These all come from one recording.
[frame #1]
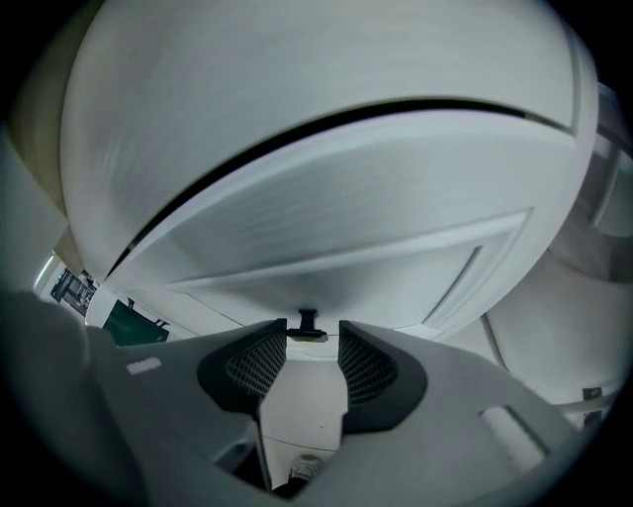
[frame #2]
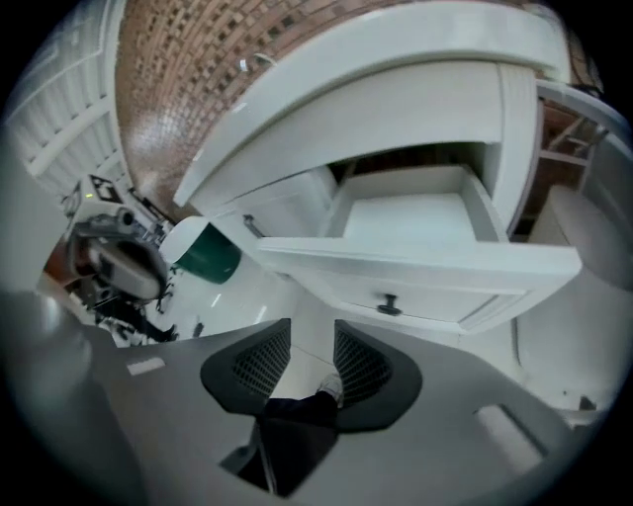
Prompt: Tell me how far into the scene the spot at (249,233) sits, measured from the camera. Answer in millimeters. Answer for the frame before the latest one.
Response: About 65 mm

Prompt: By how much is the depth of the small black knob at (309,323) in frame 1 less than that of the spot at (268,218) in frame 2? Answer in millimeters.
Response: 339 mm

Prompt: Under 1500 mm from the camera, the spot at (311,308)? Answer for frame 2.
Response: Yes

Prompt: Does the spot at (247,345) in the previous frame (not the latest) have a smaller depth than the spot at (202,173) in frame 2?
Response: Yes

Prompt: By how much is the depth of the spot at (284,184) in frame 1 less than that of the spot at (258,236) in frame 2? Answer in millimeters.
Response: 504 mm

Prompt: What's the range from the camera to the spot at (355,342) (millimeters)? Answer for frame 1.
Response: About 79 mm

